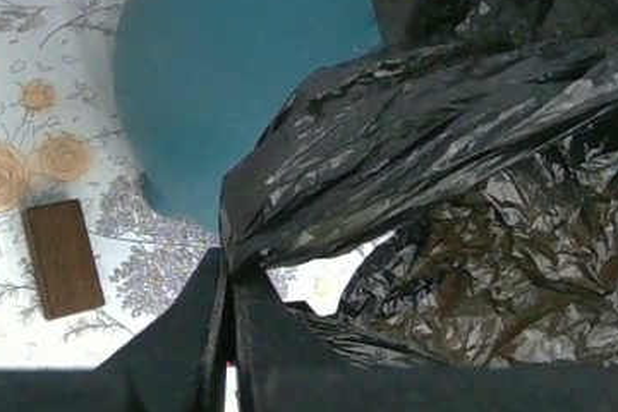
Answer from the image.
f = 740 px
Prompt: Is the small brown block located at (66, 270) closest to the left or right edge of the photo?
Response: Left

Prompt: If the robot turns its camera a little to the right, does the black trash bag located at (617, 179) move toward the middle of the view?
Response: Yes

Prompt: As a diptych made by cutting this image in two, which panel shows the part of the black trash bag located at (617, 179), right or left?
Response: Right

